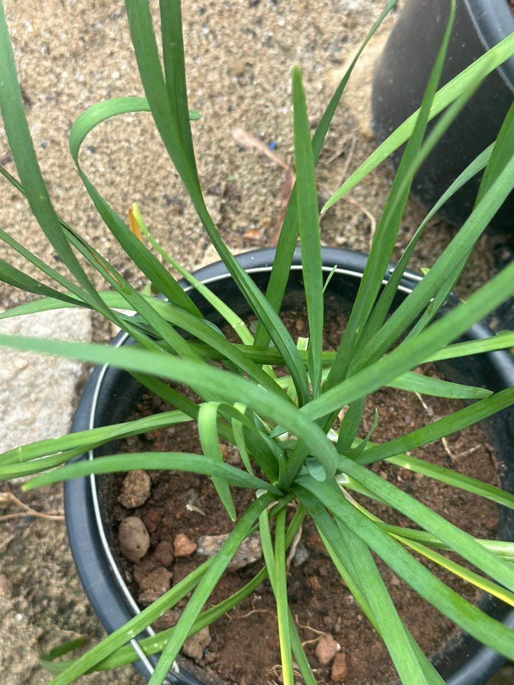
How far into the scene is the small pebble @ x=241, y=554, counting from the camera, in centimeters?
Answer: 41.8
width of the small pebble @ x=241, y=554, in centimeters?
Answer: 2.1
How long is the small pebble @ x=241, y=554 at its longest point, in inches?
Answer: 1.5
